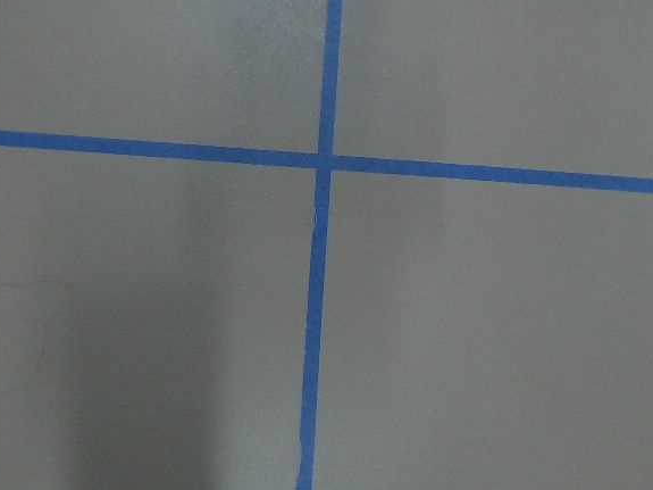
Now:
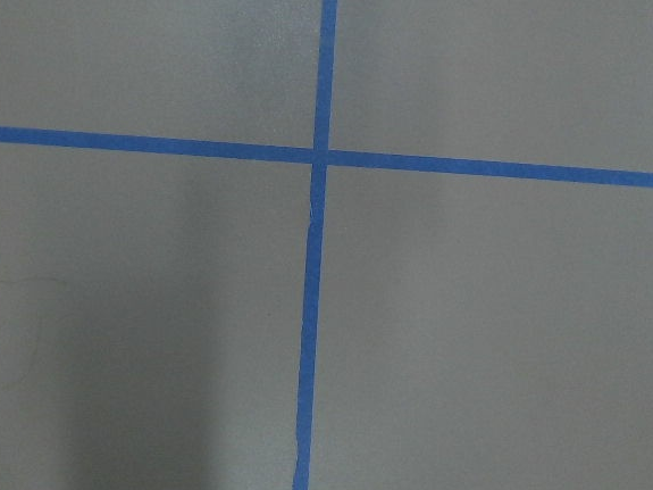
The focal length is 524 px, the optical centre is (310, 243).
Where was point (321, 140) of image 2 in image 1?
[326, 145]
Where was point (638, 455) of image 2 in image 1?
[639, 459]
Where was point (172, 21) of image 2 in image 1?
[178, 27]
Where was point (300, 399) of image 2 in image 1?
[304, 402]
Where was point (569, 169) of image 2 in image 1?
[571, 175]
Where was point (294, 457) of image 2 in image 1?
[298, 460]
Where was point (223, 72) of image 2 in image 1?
[229, 78]
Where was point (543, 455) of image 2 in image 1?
[544, 458]
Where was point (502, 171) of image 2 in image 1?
[505, 176]
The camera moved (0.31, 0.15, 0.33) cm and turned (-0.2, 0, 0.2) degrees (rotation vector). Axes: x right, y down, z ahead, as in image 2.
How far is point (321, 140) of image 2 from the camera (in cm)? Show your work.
In image 1: (326, 145)
Lens distortion: small
Without the rotation = (326, 145) rotated by (0.2, 0, -0.2) degrees = (326, 143)
Disparity in x = 326 - 321 = 5 px, too small to triangulate
Depth by eye ≈ 34.5 cm
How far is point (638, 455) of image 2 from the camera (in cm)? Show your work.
In image 1: (639, 459)
Lens distortion: small
Without the rotation = (639, 459) rotated by (0.2, 0, -0.2) degrees = (639, 456)
Disparity in x = 639 - 638 = 1 px, too small to triangulate
Depth by eye ≈ 35.3 cm
